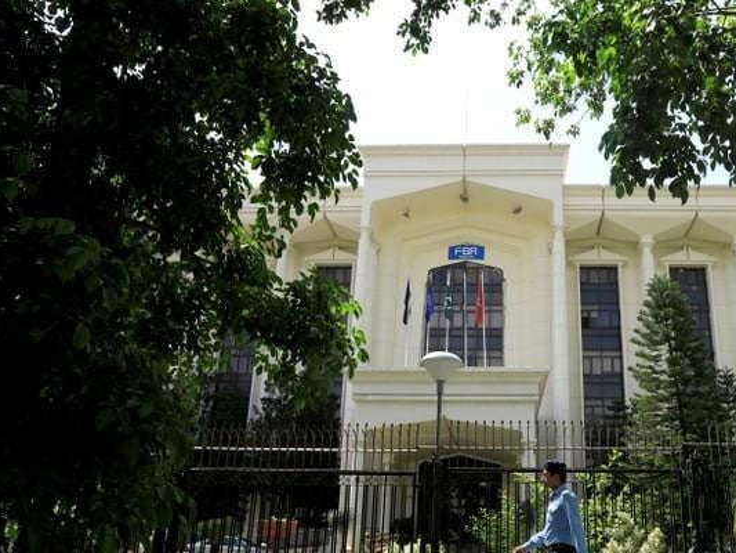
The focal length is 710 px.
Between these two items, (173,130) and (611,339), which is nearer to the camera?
(173,130)

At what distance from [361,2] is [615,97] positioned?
2512 mm

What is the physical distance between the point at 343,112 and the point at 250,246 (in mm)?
1597

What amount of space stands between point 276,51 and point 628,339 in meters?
21.3

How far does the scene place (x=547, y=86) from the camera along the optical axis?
8587 millimetres

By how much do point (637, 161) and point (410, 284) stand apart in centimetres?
1905

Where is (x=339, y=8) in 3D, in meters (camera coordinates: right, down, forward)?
(-0.27, -2.51, 6.64)

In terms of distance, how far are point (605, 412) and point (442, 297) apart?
665 centimetres

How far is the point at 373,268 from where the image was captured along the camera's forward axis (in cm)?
2421

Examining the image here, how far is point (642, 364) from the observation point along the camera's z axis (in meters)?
21.6

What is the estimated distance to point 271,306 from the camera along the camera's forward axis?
540 cm

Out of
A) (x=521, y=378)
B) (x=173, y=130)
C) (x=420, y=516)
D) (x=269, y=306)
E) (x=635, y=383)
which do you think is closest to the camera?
(x=173, y=130)

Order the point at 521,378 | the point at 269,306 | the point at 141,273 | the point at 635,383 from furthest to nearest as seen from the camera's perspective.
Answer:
the point at 635,383 > the point at 521,378 > the point at 269,306 > the point at 141,273

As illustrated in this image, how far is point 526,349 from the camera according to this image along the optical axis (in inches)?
918

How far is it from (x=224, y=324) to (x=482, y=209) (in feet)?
65.9

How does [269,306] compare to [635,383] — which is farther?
[635,383]

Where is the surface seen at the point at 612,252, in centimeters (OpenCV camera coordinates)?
(890, -88, 2519)

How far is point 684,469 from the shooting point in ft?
25.2

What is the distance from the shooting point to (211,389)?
2494 cm

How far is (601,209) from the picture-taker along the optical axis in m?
24.0

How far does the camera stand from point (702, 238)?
2501 cm

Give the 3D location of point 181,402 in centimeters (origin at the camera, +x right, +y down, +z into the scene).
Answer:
(-91, 62, 353)

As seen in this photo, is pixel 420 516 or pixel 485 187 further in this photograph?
pixel 485 187
